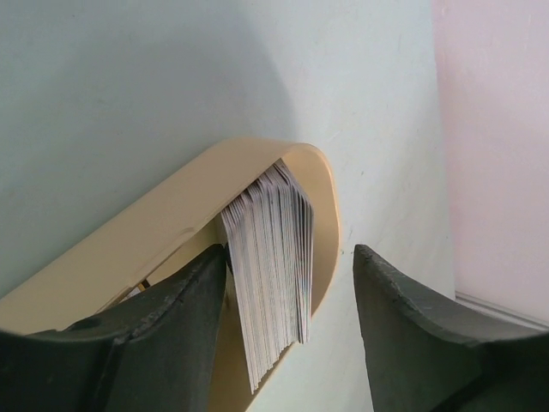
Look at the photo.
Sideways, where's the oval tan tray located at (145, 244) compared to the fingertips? 4.6 cm left
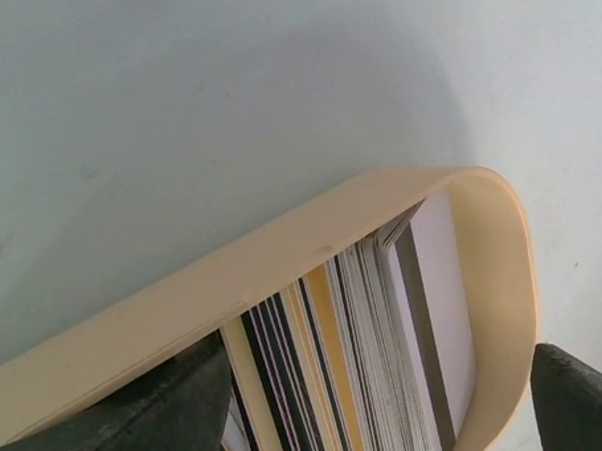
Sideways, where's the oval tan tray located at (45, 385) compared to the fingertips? 6.4 cm left
